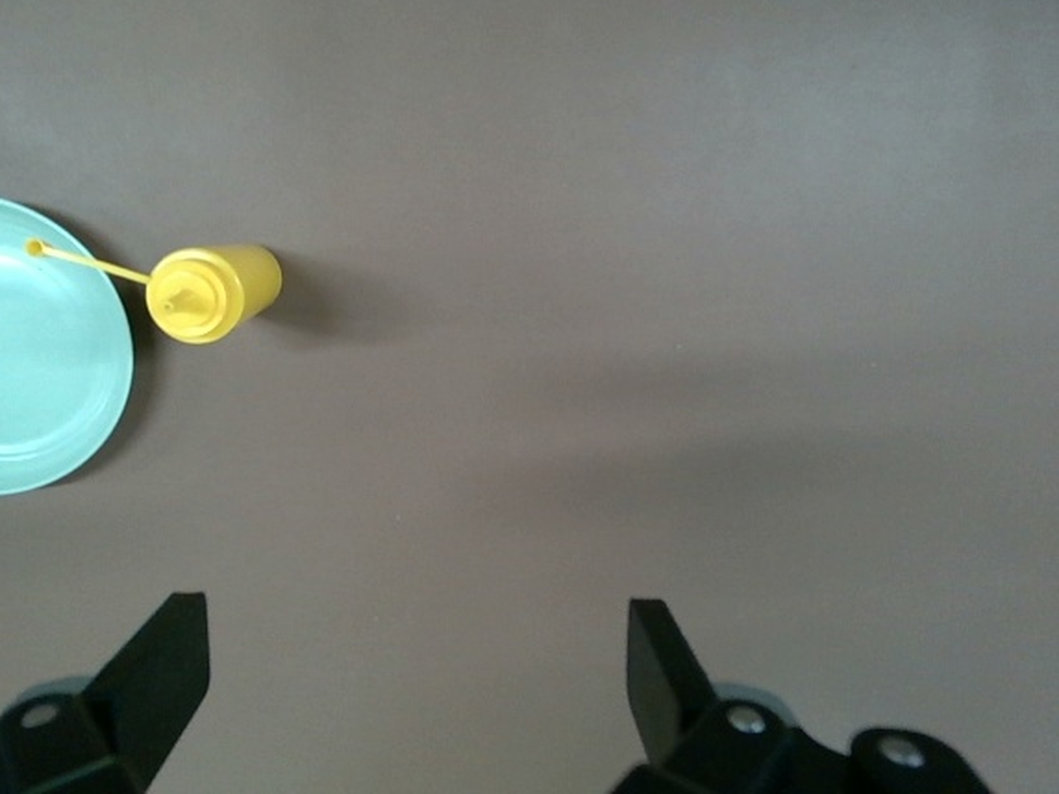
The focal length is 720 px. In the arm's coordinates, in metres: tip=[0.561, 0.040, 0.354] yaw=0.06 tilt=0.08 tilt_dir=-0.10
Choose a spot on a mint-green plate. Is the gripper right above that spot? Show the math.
Mint-green plate: at (4, 345)
Where the gripper would land: (411, 374)
Offset right in the image ≈ -0.273 m
Offset up in the image ≈ 0.027 m
Image right, in the arm's axes = (cos(yaw), sin(yaw)) = (cos(0.06), sin(0.06)) = (0.998, 0.060)
Image up, in the arm's axes = (-sin(yaw), cos(yaw)) = (-0.060, 0.998)
Move = offset right * image right + offset up * image up = -0.273 * (0.998, 0.060) + 0.027 * (-0.060, 0.998) = (-0.274, 0.011) m
Goal = tip + move = (0.561, 0.040) + (-0.274, 0.011) = (0.287, 0.051) m
Length of the move = sqrt((-0.274)^2 + 0.011^2) = 0.274 m
Lined up (within 0.02 m)? 0.274 >= 0.02, so no
